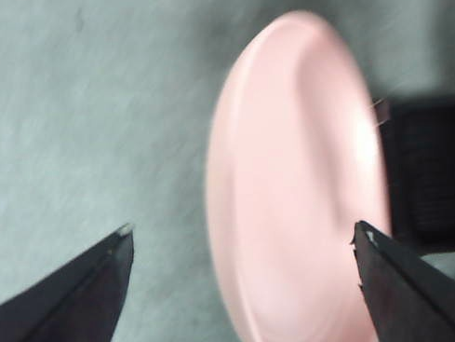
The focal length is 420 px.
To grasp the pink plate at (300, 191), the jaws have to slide right.
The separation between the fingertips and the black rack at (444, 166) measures 245 mm.
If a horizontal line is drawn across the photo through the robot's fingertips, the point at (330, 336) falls below it.
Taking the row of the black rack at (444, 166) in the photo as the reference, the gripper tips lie below it.
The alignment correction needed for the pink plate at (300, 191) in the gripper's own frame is 33 mm to the right and 54 mm down.
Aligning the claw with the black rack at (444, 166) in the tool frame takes 148 mm to the right and 63 mm down.
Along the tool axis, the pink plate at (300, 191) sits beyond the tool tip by 129 mm.
